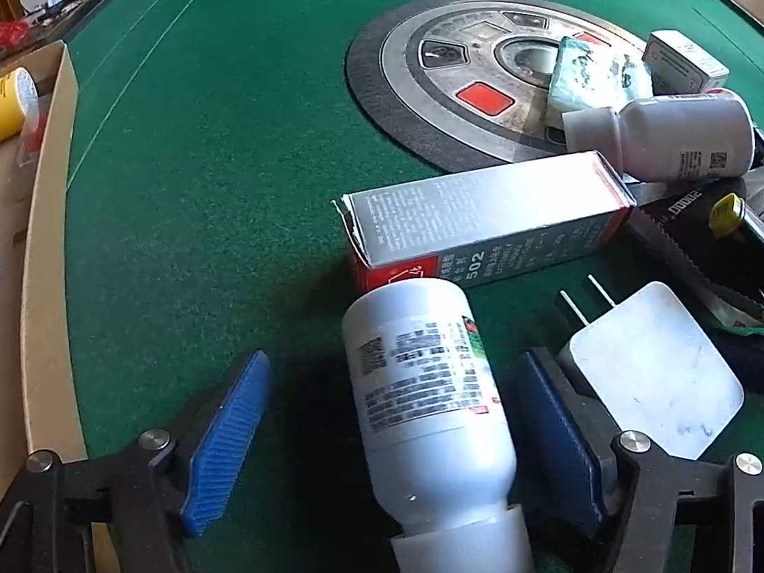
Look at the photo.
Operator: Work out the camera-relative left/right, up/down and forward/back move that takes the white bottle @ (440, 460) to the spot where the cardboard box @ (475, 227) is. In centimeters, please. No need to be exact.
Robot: Right: 1 cm / up: 5 cm / forward: 4 cm
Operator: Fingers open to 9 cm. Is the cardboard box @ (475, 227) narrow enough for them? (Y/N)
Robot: Y
